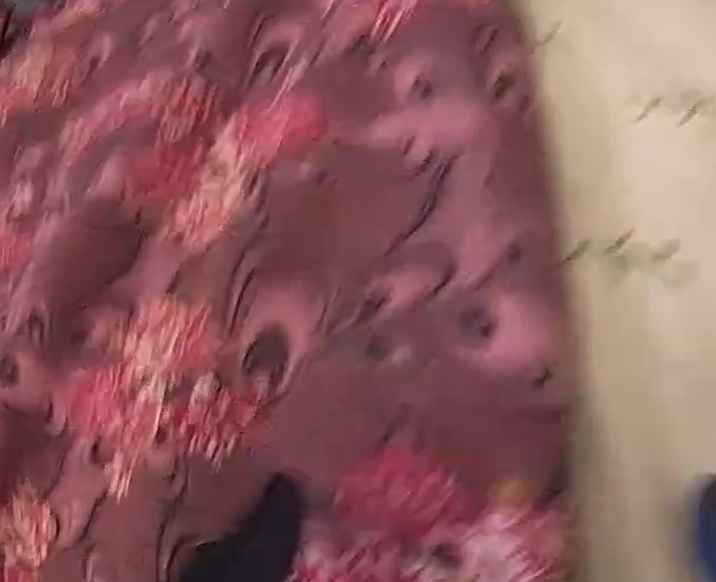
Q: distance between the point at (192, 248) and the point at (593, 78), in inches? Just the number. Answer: 5.0
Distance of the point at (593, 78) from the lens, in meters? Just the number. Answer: 0.167
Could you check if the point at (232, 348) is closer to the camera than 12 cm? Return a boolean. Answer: False
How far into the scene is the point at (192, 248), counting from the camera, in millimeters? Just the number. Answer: 190
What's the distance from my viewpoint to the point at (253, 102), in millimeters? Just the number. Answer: 215
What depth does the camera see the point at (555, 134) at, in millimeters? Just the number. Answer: 162
